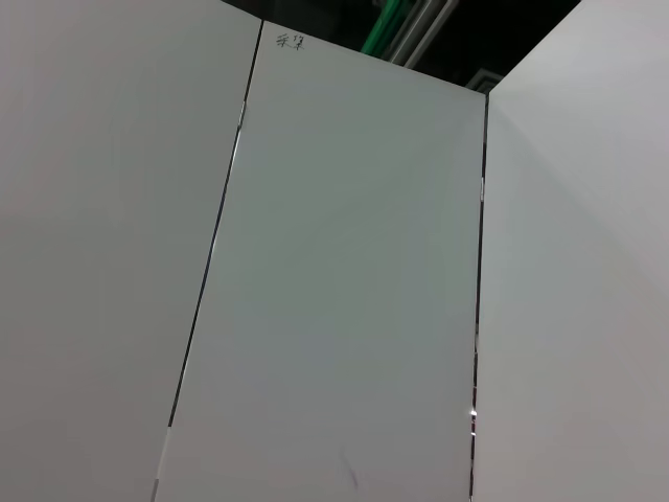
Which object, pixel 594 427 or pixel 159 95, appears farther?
pixel 159 95

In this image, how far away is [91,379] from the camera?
72.1 cm

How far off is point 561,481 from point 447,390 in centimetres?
20.6

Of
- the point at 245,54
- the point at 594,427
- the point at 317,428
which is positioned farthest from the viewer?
the point at 245,54

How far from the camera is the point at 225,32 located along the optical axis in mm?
919

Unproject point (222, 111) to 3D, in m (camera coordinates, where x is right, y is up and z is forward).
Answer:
(-0.166, 0.197, 0.884)

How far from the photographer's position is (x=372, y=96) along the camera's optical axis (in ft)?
3.22

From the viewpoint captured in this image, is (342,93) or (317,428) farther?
(342,93)

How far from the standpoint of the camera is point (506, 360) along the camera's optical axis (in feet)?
2.78

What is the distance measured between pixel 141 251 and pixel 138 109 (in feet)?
0.65

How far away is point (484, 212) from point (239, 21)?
46.4 centimetres

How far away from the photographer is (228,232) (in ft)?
2.74

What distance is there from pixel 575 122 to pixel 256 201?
0.42 meters

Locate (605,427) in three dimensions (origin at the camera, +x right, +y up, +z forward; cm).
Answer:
(27.5, -18.2, 66.6)

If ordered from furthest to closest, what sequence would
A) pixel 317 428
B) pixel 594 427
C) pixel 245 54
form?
pixel 245 54, pixel 317 428, pixel 594 427

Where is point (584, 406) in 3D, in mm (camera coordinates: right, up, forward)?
(266, -168, 699)

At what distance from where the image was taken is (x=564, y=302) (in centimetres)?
76.4

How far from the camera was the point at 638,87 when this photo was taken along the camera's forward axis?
710 mm

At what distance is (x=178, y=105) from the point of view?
2.834ft

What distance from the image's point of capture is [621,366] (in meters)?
0.67

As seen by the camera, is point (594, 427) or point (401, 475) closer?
point (594, 427)

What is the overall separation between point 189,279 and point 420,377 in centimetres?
33.7

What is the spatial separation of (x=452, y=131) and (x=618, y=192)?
35.4 centimetres
